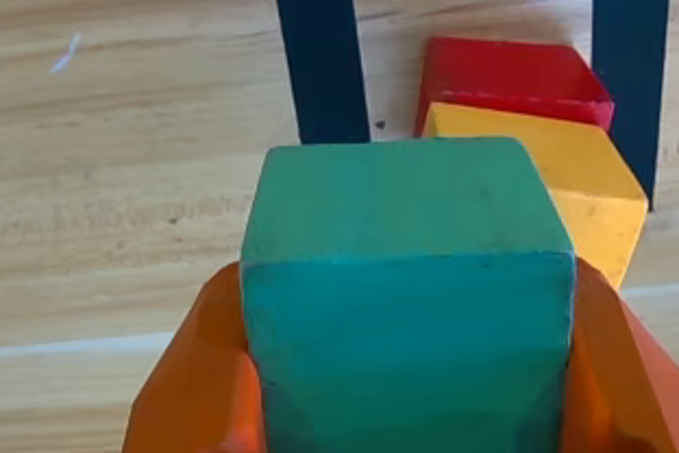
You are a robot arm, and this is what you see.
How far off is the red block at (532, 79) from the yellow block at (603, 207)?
About 52 millimetres, straight-line.
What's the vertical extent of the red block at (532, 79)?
Its top is 41 millimetres up.
